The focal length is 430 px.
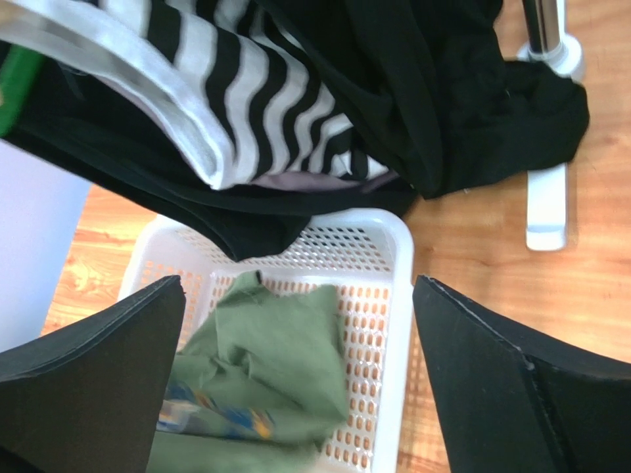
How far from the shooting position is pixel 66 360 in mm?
75

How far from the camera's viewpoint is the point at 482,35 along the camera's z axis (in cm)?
38.0

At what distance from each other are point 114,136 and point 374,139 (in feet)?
0.578

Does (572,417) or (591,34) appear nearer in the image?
(572,417)

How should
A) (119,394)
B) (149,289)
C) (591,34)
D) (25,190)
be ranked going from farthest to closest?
1. (25,190)
2. (591,34)
3. (149,289)
4. (119,394)

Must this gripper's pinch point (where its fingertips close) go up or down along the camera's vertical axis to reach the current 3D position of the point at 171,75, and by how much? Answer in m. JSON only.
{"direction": "up", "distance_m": 0.096}

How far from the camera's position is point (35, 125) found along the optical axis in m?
0.222

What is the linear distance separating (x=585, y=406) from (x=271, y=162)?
0.256 metres

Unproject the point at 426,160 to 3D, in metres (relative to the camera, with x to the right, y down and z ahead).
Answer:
(0.082, -0.056, 0.317)

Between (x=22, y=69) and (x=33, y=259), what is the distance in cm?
70.8

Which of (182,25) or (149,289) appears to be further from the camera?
(182,25)

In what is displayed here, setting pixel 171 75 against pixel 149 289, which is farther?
pixel 171 75

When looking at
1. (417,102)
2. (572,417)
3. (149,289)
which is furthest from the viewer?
(417,102)

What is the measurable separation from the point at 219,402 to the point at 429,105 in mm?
318

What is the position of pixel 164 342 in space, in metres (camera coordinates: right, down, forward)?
(-0.046, 0.032, 0.127)

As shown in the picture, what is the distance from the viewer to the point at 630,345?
0.330 metres

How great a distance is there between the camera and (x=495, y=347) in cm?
8.7

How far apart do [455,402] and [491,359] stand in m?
0.027

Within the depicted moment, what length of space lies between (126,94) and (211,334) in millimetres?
323

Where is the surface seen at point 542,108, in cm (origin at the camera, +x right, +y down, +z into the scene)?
(18.3, -10.3, 34.6)

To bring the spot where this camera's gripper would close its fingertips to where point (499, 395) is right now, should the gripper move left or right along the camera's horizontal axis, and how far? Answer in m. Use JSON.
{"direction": "right", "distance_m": 0.043}

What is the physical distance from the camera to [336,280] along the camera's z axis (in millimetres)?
467

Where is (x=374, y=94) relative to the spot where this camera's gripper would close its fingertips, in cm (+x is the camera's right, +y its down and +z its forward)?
(4.3, -10.4, 11.4)

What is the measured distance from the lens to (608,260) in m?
0.354

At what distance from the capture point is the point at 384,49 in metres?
0.252

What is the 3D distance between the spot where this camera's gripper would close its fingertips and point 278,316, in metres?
0.288

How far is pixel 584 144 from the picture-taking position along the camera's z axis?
39.0 centimetres
